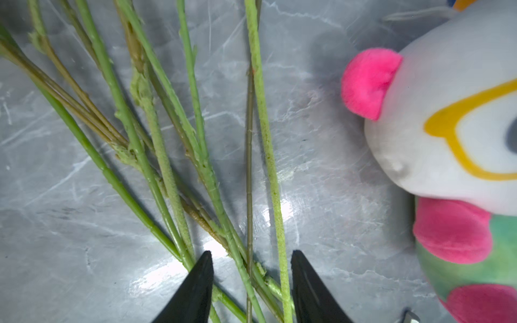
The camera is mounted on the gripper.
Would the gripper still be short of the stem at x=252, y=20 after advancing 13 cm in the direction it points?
No
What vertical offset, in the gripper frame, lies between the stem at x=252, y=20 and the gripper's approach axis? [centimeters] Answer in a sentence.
The up/down move of the end effector in its own frame that lines it up with the stem at x=252, y=20 is 11 cm up.
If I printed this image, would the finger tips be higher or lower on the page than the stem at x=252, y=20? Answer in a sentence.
The finger tips are lower in the image.
